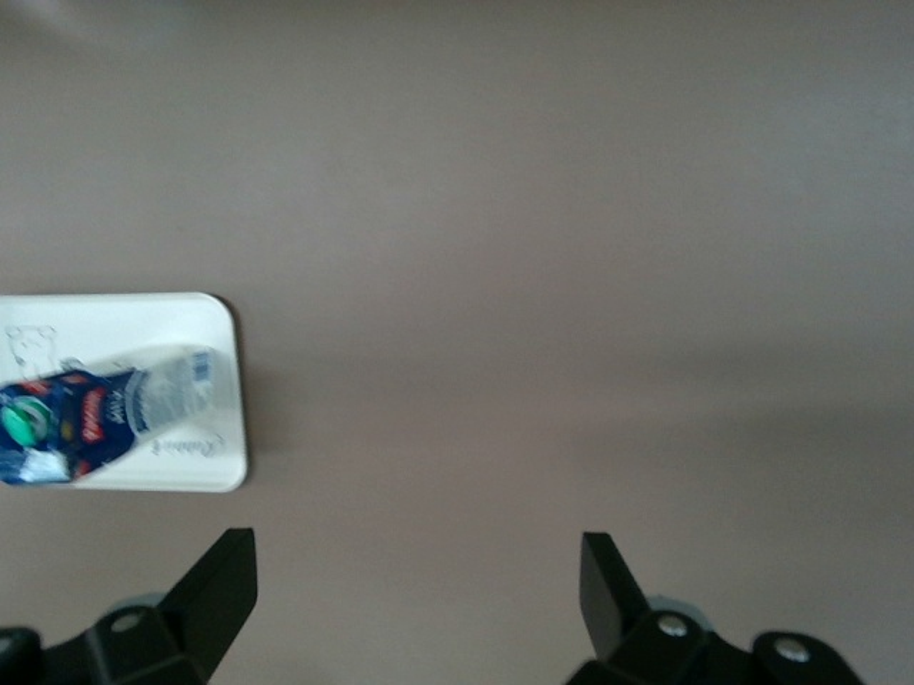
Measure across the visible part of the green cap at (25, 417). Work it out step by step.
Physical size ≈ 3.3 cm
Edges: (14, 402), (41, 438)
Apparent size = √((41 − 14)² + (438 − 402)²) = 45 px
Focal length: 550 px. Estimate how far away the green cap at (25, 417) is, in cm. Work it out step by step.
Depth = focal length × physical size / apparent size = 550 × 3.3 / 45 = 40.3 cm
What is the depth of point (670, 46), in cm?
49.4
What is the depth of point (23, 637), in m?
0.106
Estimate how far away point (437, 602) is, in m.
0.616
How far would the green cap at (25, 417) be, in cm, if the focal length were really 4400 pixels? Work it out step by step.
Depth = focal length × physical size / apparent size = 4400 × 3.3 / 45 = 322.7 cm
